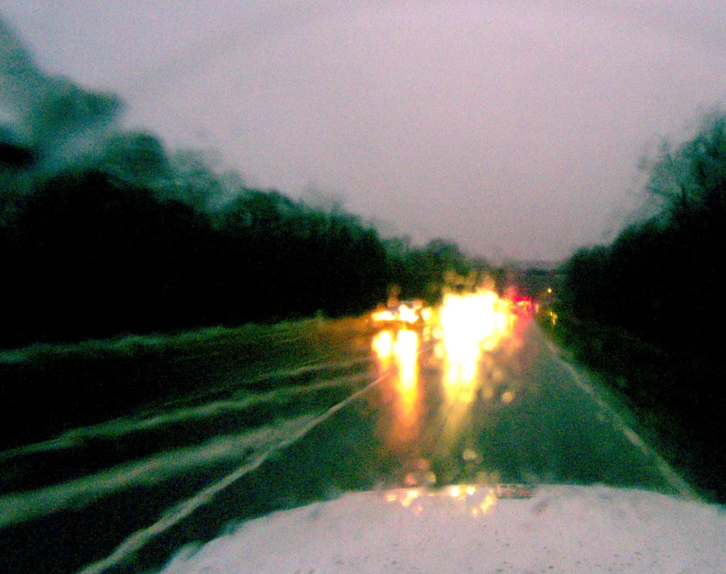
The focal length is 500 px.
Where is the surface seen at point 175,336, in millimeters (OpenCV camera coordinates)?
(-8052, 2225, 25273)

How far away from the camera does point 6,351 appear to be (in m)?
19.9

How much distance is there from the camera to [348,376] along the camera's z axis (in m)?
10.1

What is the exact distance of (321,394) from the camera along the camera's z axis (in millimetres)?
9177

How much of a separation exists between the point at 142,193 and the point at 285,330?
8.66m

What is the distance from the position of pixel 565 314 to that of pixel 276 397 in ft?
63.5

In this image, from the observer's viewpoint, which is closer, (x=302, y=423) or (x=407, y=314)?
(x=302, y=423)

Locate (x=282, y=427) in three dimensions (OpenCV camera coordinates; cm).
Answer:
(-93, 170, 653)

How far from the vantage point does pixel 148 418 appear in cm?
751

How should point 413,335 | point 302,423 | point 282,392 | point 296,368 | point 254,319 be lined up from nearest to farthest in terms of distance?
point 302,423 → point 282,392 → point 296,368 → point 413,335 → point 254,319

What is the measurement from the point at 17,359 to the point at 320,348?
12.9 metres

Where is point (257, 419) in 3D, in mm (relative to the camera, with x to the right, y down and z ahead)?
(-1321, 1726, 7087)

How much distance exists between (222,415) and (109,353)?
1264cm

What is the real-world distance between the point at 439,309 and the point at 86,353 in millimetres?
35310

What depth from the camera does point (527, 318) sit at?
35618 millimetres

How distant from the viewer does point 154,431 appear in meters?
7.26

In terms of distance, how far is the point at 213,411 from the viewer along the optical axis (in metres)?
7.94

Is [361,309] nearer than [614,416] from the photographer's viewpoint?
No

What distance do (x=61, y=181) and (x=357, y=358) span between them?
15799 mm

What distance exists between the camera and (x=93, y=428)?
7.24 metres

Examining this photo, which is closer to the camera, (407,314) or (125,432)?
(125,432)

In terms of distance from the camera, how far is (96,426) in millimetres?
7316

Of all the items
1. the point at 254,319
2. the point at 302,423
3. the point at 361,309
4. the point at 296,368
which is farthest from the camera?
the point at 361,309
